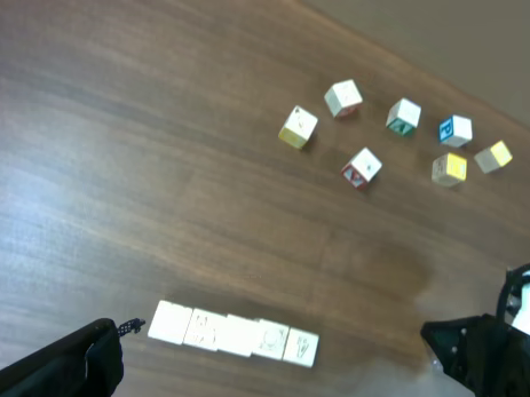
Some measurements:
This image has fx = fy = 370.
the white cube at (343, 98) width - 1.5 in
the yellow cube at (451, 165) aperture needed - 1.6 in
